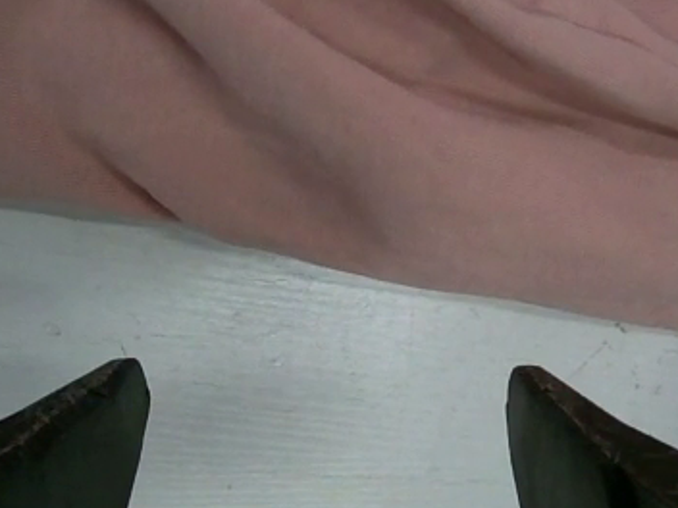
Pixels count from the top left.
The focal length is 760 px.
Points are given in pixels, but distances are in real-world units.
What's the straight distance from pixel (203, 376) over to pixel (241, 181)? Straight line: 0.062 meters.
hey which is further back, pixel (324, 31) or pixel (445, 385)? That would be pixel (445, 385).
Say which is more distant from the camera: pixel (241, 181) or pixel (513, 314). Pixel (513, 314) is farther.
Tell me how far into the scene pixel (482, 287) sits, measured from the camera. Around 0.199 meters.
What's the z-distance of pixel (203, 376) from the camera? Roughly 0.208 meters.
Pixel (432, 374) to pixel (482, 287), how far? That's roughly 0.043 meters.
